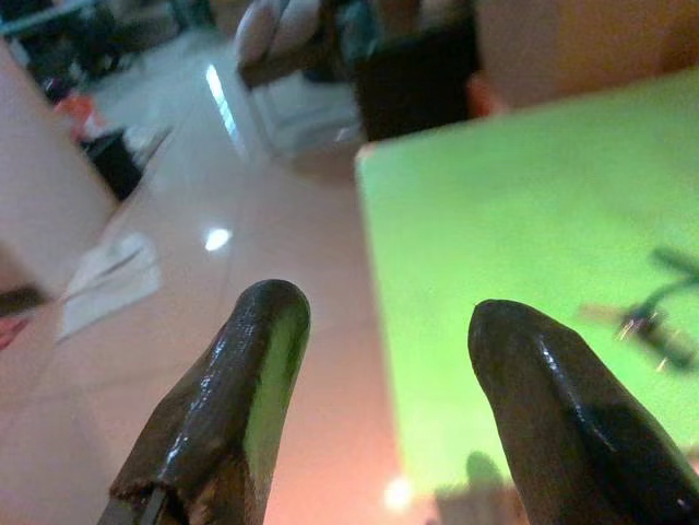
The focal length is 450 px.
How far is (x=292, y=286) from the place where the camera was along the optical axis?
0.336 feet

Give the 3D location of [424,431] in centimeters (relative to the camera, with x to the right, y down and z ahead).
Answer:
(3.8, 9.7, 26.1)

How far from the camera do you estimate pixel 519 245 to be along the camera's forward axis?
0.375 m

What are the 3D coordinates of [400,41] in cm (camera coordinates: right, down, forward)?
(8.3, -47.0, 90.6)

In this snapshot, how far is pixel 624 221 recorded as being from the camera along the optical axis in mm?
370

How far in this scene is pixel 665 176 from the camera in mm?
408

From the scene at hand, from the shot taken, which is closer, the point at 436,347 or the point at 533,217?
the point at 436,347

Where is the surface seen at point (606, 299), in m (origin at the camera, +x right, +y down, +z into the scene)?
(0.172, 0.022, 0.308)

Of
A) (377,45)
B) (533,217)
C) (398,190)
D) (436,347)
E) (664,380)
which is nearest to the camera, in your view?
(664,380)

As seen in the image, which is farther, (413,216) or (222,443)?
(413,216)

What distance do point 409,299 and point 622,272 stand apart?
0.517 feet

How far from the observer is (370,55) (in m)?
0.907

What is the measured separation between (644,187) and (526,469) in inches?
16.25

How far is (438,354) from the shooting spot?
11.85 inches

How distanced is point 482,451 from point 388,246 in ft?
0.686

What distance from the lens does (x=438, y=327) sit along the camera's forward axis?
32.1 cm

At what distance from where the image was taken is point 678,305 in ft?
0.954

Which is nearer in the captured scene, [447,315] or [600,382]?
[600,382]

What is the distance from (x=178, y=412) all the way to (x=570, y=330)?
6.7 centimetres

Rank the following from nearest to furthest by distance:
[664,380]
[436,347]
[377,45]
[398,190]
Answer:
[664,380], [436,347], [398,190], [377,45]

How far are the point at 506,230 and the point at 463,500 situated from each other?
238mm

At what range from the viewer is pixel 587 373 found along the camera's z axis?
0.069 metres
